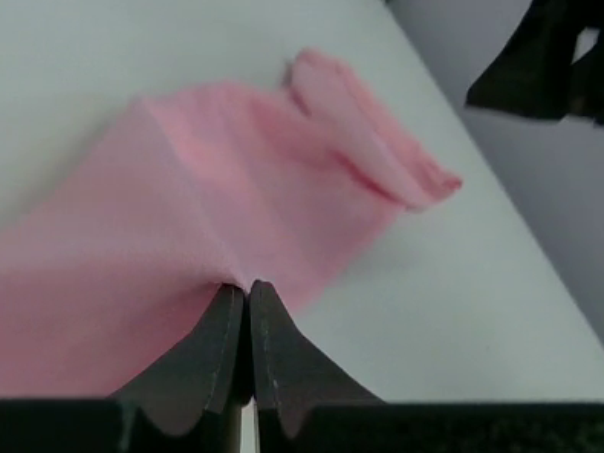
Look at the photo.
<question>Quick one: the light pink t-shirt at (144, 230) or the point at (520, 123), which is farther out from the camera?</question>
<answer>Farther: the point at (520, 123)</answer>
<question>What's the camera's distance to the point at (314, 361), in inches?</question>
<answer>3.7 in or so.</answer>
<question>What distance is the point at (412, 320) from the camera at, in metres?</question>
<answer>0.498 m, roughly.</answer>
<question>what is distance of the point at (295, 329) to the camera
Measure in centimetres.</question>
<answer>Somewhere near 10.9 cm.</answer>
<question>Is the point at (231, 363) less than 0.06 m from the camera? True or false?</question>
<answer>false</answer>
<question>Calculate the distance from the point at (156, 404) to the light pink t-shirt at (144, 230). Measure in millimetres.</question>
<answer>Just about 287 mm.</answer>
